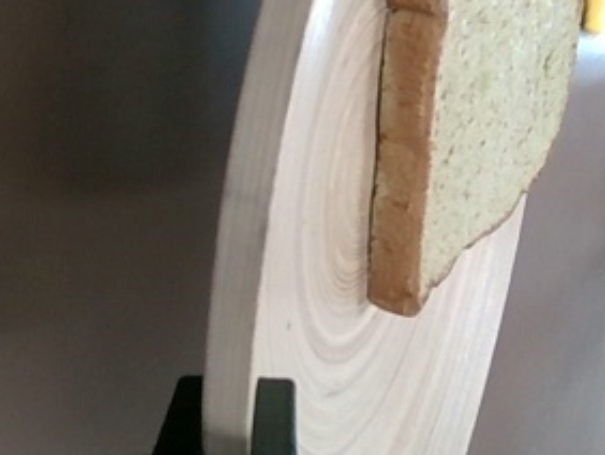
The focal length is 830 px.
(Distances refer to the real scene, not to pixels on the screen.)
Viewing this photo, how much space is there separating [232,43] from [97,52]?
0.068 metres

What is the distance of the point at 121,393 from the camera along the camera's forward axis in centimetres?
30.2

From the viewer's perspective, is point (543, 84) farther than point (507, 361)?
No

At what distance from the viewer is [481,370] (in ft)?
1.205

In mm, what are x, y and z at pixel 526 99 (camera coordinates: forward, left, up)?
(291, -79, 45)

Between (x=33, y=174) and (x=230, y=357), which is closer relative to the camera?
(x=230, y=357)

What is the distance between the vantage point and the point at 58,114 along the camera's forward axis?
246mm

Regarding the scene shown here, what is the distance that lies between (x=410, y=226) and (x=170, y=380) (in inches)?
5.16

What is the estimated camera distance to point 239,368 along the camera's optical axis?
134 mm

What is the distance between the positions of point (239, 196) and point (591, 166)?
75.8cm

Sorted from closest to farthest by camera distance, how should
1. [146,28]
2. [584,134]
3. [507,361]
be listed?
[146,28]
[507,361]
[584,134]

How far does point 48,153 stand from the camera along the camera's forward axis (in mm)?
246

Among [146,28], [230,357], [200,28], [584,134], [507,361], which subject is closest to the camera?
[230,357]

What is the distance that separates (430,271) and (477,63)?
2.49 inches

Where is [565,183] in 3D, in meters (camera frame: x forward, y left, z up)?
(0.758, -0.238, 0.041)

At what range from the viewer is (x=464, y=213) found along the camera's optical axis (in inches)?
10.48

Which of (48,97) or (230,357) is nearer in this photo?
(230,357)

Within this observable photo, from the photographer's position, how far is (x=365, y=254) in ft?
0.816

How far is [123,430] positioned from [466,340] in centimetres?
14.0

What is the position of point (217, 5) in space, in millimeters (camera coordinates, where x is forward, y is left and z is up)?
(295, 31, 81)

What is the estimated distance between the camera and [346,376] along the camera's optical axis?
0.254 m

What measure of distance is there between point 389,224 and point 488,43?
0.062 meters

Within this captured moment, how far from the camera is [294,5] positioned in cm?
12.5
